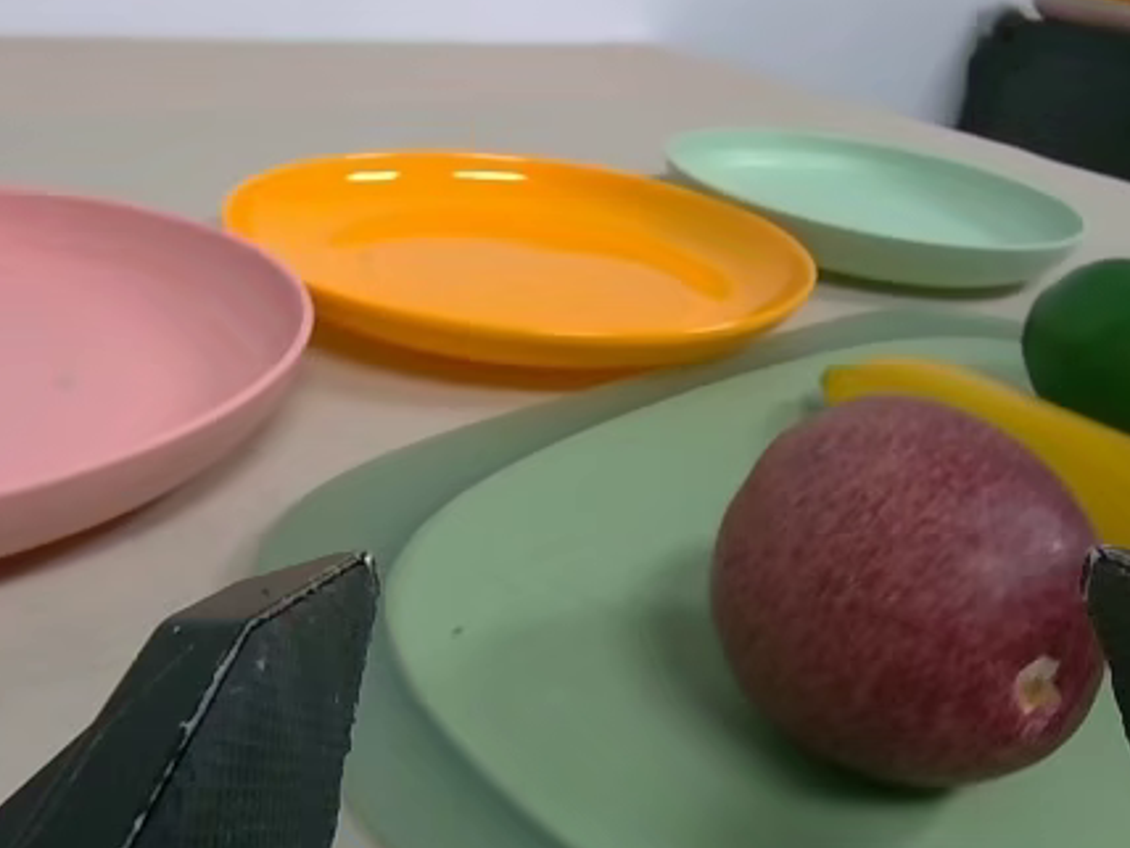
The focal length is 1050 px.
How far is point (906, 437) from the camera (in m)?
0.15
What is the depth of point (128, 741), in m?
0.07
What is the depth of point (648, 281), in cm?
37.6
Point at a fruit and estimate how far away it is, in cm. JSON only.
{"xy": [898, 550], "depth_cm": 13.9}
